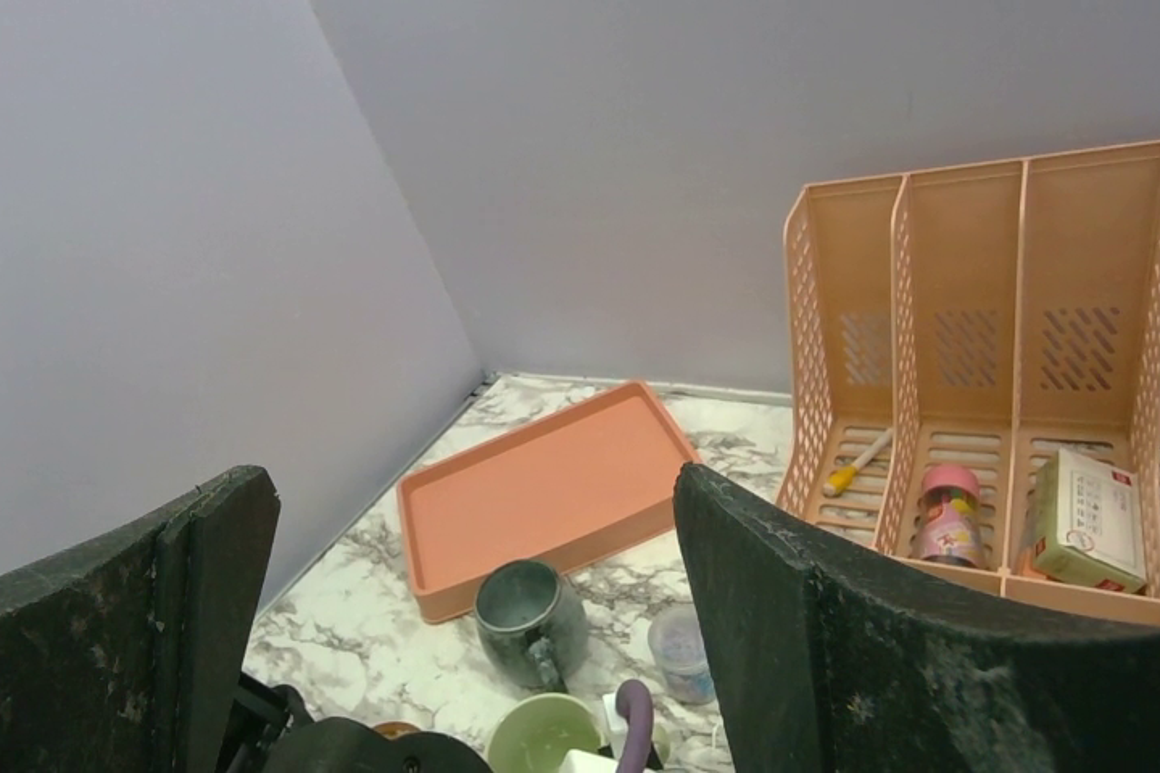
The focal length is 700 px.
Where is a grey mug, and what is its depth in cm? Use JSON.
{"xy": [527, 607], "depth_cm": 60.9}
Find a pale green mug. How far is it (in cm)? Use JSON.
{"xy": [545, 728], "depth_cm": 51.6}
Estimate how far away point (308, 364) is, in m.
0.921
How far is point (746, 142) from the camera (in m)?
0.675
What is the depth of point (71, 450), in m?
0.720
